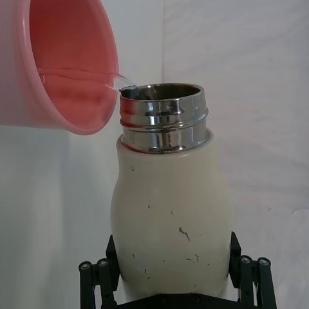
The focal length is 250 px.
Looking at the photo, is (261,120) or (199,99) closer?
(199,99)

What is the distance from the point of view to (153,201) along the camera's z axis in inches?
4.71

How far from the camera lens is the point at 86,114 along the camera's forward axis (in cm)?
13.2

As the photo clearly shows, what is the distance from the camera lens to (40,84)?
0.085 meters

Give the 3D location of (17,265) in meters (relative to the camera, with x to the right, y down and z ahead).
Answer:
(-0.095, 0.076, 0.175)

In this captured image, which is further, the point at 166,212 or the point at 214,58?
the point at 214,58

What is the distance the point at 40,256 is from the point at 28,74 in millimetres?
162

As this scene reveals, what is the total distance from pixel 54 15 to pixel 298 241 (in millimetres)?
471

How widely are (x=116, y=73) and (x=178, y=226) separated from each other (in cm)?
8.7

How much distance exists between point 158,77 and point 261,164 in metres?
0.254

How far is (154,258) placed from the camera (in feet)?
0.412

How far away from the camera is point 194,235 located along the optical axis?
0.122 m

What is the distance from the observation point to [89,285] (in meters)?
0.137

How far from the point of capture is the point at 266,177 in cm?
44.3

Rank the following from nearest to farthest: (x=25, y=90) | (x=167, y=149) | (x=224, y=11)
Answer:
1. (x=25, y=90)
2. (x=167, y=149)
3. (x=224, y=11)

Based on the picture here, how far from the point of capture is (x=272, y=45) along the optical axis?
0.450 meters

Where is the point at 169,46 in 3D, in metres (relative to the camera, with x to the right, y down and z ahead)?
(0.031, -0.219, 0.516)
